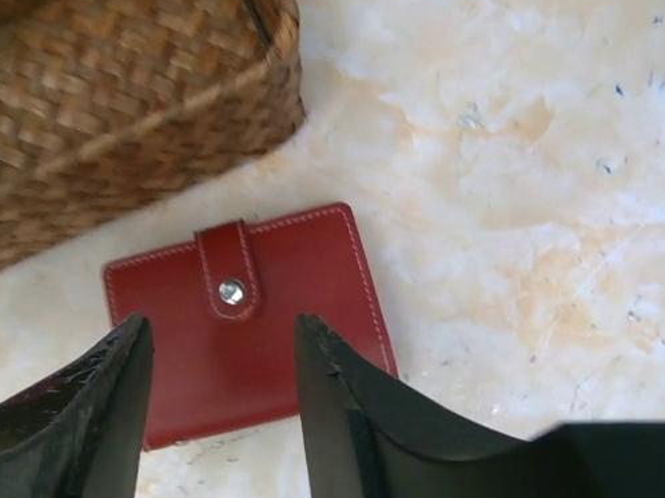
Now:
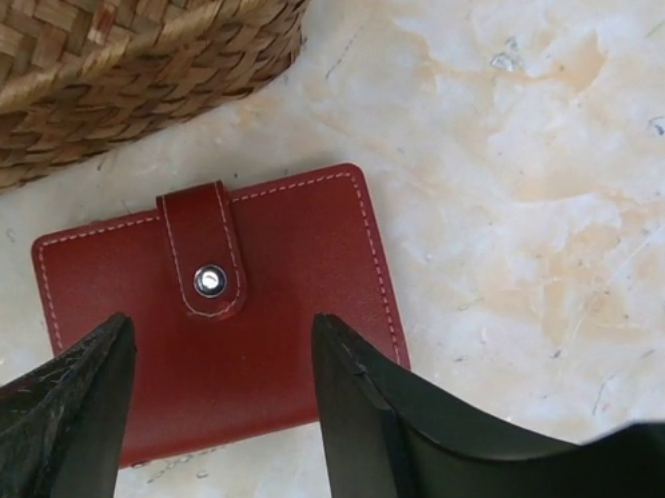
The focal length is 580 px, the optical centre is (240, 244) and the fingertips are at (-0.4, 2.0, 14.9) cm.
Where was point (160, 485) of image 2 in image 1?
[198, 467]
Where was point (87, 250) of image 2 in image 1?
[142, 271]
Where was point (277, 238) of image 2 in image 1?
[285, 260]
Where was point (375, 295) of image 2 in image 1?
[363, 304]
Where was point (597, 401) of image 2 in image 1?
[574, 400]
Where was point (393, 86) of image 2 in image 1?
[378, 144]
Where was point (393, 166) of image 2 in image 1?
[381, 206]
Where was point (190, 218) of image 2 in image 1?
[217, 246]
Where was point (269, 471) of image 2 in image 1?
[287, 457]
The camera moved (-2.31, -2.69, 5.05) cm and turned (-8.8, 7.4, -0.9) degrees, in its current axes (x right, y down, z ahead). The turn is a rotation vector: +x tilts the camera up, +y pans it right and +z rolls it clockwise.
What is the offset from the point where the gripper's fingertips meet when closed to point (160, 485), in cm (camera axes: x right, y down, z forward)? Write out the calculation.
Same point in image 1: (198, 467)
Lens distortion: small
Without the rotation = (198, 467) rotated by (8.8, -7.4, 0.9) degrees = (122, 371)
Shift in y = 371 − 485 = -114 px
Pixels from centre = 371 − 244 = 127 px
Depth = (focal length × move down − pixels from centre × move ahead) / shift = (580 × (-2.69) − 127 × 5.05) / (-114) = (-1560.2 − 641.35) / (-114) = -2201.55 / (-114) = 19.3 cm
Right of the camera = (x − centre x) × depth / focal length = (160 − 240) × 19.3 / 580 = -2.7 cm
Down from the camera = (y − centre y) × depth / focal length = (485 − 244) × 19.3 / 580 = 8.0 cm
Offset = (right, down, depth) − fingertips = (-2.7, 8.0, 19.3) − (-0.4, 2.0, 14.9) = (-2.3, 6.0, 4.4) cm
Between the fingers? no
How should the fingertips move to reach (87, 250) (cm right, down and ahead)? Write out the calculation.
Same point in image 1: (142, 271)
Lens distortion: small
Without the rotation = (142, 271) rotated by (8.8, -7.4, 0.9) degrees = (62, 179)
Shift in y = 179 − 250 = -71 px
Pixels from centre = 179 − 244 = -65 px
Depth = (focal length × move down − pixels from centre × move ahead) / shift = (580 × (-2.69) − (-65) × 5.05) / (-71) = (-1560.2 − (-328.25)) / (-71) = -1231.95 / (-71) = 17.4 cm
Right of the camera = (x − centre x) × depth / focal length = (87 − 240) × 17.4 / 580 = -4.6 cm
Down from the camera = (y − centre y) × depth / focal length = (250 − 244) × 17.4 / 580 = 0.2 cm
Offset = (right, down, depth) − fingertips = (-4.6, 0.2, 17.4) − (-0.4, 2.0, 14.9) = (-4.2, -1.8, 2.5) cm
Between the fingers? no
